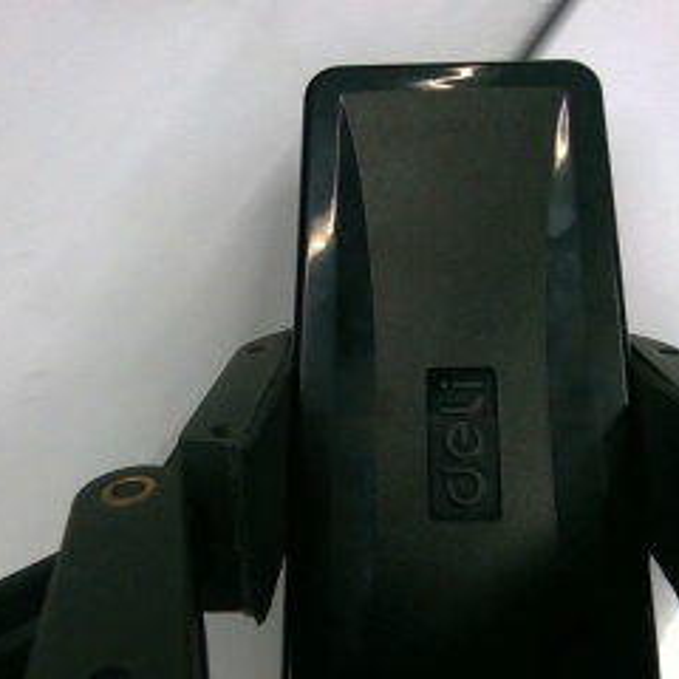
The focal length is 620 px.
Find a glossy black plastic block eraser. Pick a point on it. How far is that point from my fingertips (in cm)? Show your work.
Where the fingertips would meet: at (454, 380), depth ≈ 11.4 cm
Glossy black plastic block eraser: at (465, 550), depth ≈ 7.2 cm
Ahead = object depth − fingertip depth = 7.2 − 11.4 = -4.2 cm
Right of the fingertips ≈ -0.2 cm
Down from the fingertips ≈ 1.7 cm
Distance = √(ahead² + right² + down²) = √((-4.2)² + (-0.2)² + 1.7²) = 4.5 cm
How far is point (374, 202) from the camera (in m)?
0.086
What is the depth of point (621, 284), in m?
0.083
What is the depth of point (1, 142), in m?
0.142
